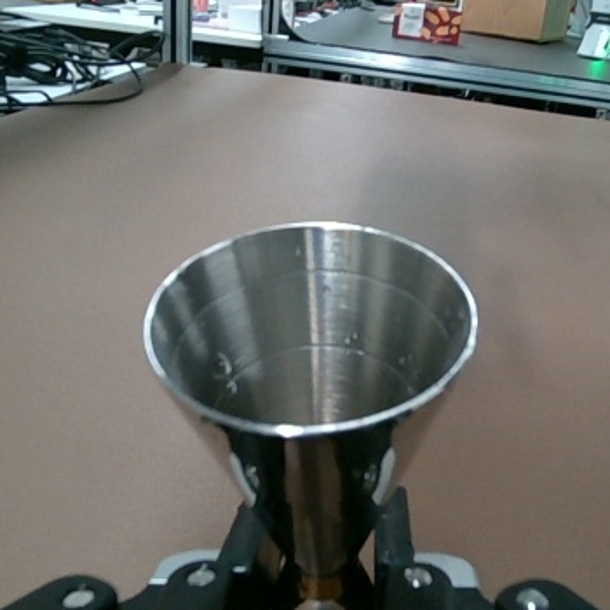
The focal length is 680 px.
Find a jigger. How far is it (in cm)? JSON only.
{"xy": [305, 342], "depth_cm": 13.0}
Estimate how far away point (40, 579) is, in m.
0.22
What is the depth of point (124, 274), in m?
0.42
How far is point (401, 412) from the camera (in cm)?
9.3
